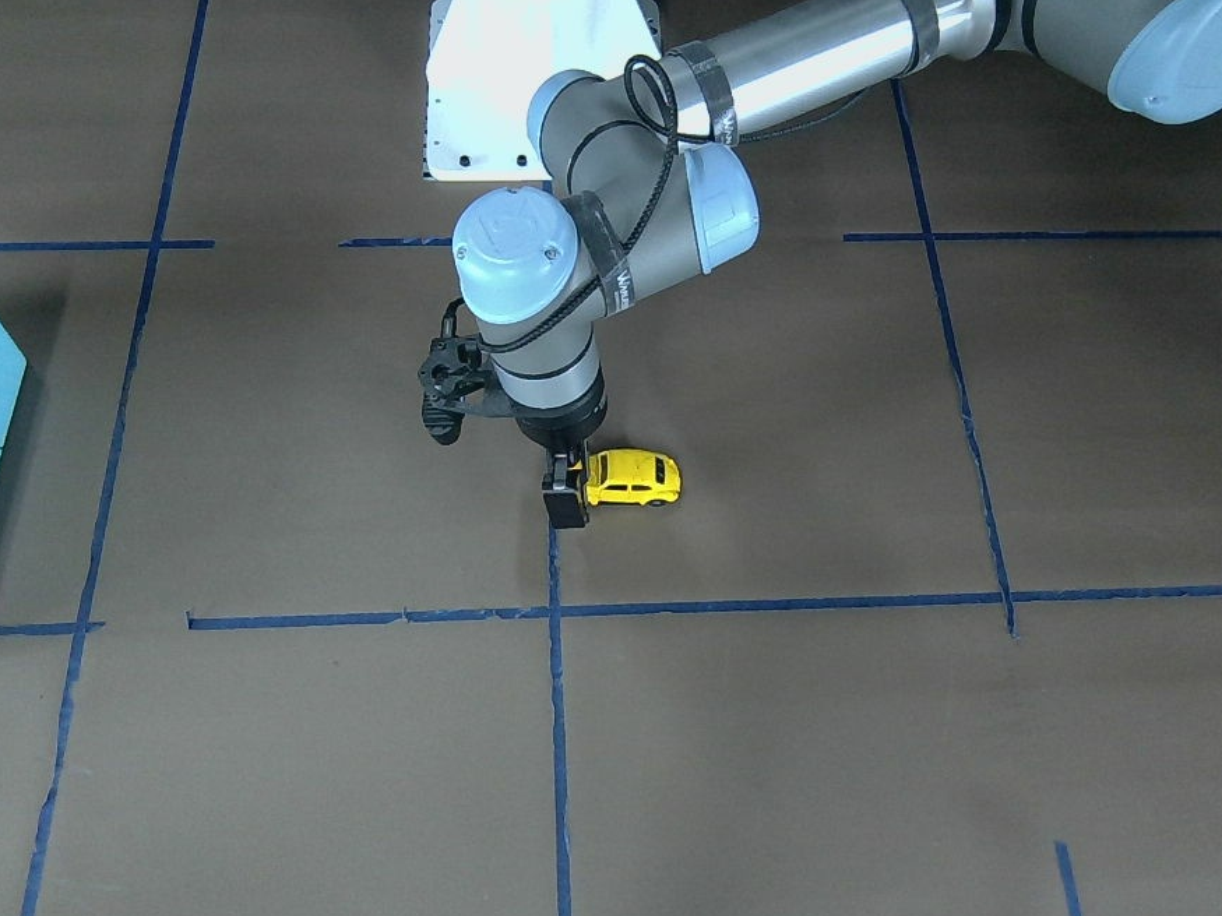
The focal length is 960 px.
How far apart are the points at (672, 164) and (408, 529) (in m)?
0.412
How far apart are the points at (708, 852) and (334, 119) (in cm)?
84.5
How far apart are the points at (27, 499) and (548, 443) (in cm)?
48.5
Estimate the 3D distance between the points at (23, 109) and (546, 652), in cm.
82.4
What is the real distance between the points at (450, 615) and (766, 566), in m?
0.280
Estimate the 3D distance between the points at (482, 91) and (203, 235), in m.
0.335
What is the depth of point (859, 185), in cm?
105.1
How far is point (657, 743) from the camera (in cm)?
79.0
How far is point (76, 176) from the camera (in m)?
1.001
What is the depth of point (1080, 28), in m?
0.683
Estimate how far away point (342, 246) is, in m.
0.980
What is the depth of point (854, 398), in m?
0.932
